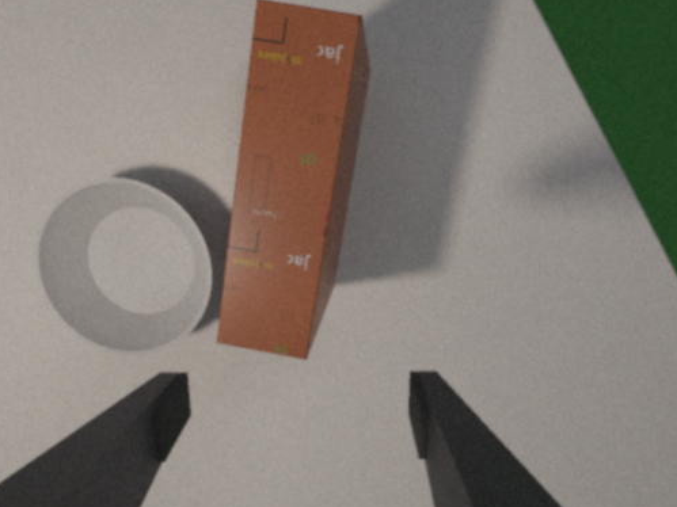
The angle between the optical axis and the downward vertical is 14 degrees.
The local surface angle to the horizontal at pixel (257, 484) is 0 degrees.
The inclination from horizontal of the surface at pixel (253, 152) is 0 degrees.
